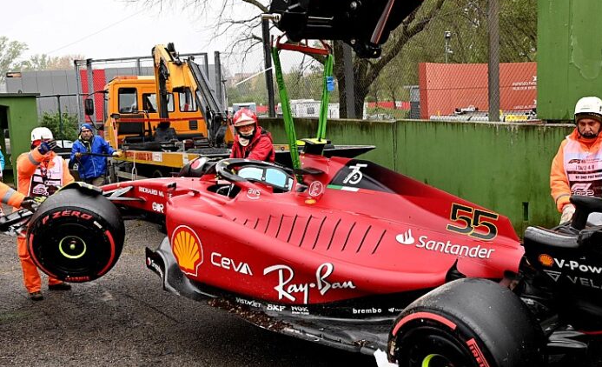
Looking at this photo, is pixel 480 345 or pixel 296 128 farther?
pixel 296 128

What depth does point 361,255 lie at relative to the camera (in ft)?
14.2

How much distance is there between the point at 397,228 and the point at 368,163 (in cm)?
62

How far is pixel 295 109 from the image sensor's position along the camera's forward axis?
11802mm

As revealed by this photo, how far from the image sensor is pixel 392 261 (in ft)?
13.9

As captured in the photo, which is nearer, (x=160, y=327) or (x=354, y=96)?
(x=160, y=327)

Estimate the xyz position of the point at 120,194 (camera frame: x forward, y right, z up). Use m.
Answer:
(5.84, -1.49, -0.09)

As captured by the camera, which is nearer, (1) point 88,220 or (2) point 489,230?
(2) point 489,230

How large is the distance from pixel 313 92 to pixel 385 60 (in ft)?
4.06

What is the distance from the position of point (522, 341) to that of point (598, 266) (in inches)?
22.0

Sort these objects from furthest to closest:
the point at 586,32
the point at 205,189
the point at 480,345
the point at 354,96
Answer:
the point at 354,96
the point at 586,32
the point at 205,189
the point at 480,345

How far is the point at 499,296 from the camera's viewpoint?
11.0 ft

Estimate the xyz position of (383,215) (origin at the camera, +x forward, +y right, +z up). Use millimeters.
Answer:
(4574, 541, -207)

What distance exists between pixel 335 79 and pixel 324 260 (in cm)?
668

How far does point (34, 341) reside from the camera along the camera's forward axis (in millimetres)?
5522

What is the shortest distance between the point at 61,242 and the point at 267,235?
1764 millimetres

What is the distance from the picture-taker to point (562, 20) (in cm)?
805

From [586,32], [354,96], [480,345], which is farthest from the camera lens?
[354,96]

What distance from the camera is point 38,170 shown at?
23.8 feet

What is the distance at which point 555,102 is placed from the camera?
8209 mm

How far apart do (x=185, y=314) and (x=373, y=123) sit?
184 inches

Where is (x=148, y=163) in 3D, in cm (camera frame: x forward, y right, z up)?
(1147, -247, 32)

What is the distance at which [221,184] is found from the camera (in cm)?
516
